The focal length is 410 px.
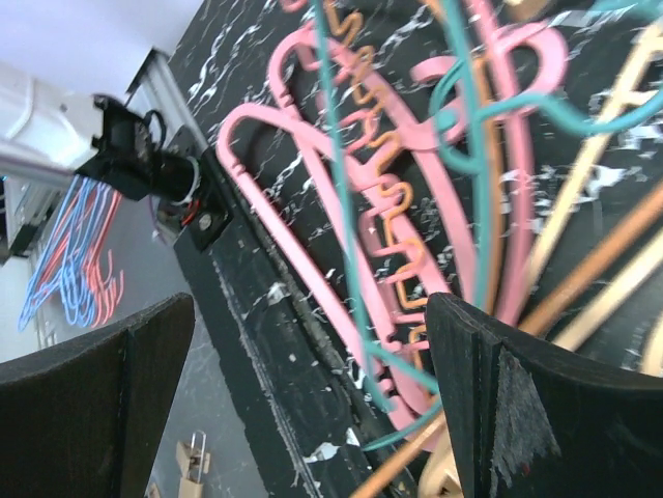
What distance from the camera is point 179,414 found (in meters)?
0.487

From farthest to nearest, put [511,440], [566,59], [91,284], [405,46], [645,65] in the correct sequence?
1. [91,284]
2. [405,46]
3. [566,59]
4. [645,65]
5. [511,440]

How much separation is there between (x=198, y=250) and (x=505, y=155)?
37.2 cm

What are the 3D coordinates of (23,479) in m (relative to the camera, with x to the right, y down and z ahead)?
(-0.051, 0.037, 0.066)

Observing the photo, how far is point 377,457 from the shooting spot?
12.80 inches

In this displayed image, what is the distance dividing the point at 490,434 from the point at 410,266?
23.2 cm

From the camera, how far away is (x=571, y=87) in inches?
11.13

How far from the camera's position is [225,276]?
479 mm

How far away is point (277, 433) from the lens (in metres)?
0.389

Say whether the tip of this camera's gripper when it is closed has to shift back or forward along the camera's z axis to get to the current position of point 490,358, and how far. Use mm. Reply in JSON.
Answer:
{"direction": "back", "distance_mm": 54}

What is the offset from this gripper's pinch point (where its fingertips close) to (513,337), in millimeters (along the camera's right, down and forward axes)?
(51, 3, -53)

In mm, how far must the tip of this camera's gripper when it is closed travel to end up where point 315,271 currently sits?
234

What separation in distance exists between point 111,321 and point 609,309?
0.638m

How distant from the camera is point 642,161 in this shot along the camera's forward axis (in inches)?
9.85

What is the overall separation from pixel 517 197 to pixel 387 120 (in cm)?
14.0

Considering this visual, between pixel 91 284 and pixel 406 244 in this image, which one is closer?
pixel 406 244

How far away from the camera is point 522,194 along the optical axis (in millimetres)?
288

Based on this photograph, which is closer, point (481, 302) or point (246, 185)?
point (481, 302)

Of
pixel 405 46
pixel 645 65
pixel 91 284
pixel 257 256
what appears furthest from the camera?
pixel 91 284

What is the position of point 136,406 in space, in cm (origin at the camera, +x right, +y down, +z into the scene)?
(-4.9, 3.8, 10.1)

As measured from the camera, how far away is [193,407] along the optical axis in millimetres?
473

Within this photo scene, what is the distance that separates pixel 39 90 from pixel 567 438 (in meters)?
0.471

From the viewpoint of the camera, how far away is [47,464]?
0.069 meters

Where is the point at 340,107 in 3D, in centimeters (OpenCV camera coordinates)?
(0.8, -14.7, 41.2)

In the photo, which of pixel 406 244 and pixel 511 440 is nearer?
pixel 511 440

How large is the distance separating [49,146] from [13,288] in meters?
0.738

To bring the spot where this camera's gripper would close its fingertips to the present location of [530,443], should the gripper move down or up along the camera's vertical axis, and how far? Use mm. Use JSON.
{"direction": "down", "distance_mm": 20}
